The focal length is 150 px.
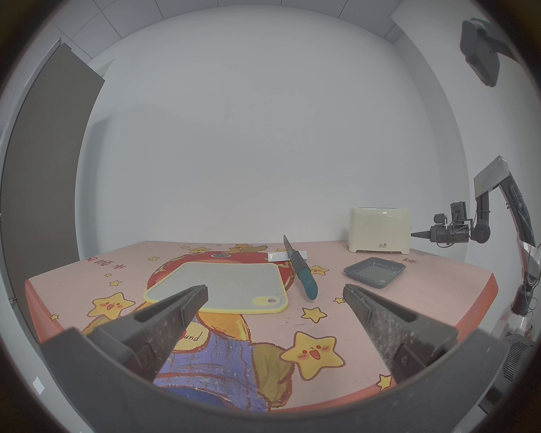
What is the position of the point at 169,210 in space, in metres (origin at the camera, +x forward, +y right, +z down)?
(0.594, -0.476, -0.035)

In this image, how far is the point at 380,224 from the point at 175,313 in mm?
562

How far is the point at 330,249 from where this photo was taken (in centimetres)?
52.4

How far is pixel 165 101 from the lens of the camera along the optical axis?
553 millimetres

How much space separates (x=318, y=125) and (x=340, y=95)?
0.285 m

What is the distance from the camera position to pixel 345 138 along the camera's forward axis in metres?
0.659

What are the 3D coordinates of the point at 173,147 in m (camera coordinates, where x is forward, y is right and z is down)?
(0.580, -0.475, -0.336)

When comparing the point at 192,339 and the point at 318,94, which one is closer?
the point at 192,339

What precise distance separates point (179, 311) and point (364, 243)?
0.544 m

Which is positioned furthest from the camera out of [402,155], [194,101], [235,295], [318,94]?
[402,155]

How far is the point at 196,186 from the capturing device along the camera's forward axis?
1.980 ft

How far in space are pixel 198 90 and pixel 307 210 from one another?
854mm

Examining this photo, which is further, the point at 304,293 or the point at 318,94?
the point at 318,94

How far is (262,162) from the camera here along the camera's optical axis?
2.060 feet

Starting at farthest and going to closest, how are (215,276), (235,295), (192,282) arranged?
(215,276)
(192,282)
(235,295)

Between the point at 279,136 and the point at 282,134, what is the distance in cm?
1.8

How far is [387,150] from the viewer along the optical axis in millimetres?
679

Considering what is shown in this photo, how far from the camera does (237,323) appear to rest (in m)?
0.167

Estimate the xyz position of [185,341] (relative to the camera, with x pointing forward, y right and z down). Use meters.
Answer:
(0.123, -0.101, 0.144)

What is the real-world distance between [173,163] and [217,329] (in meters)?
0.709

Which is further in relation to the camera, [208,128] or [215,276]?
[208,128]

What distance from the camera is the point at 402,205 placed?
692 millimetres

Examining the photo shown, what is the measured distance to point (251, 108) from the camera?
608 mm
